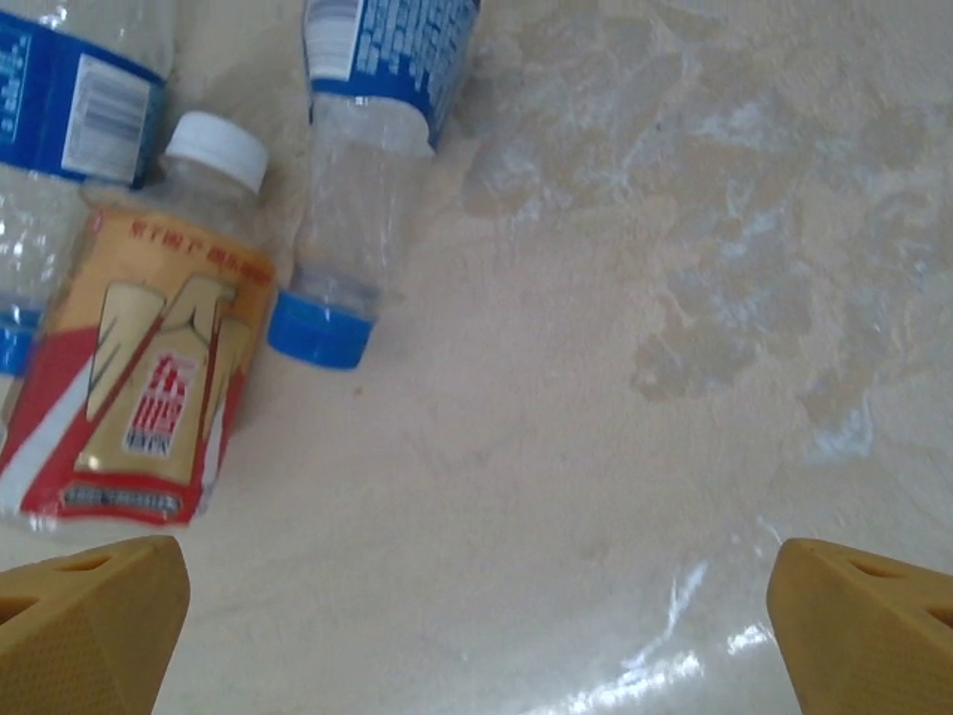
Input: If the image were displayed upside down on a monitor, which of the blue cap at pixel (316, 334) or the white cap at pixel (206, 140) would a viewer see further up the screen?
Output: The blue cap
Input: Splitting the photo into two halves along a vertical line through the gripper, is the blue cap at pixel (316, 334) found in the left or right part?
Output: Left
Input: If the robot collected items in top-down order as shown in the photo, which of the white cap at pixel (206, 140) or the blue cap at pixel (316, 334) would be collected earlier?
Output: The white cap
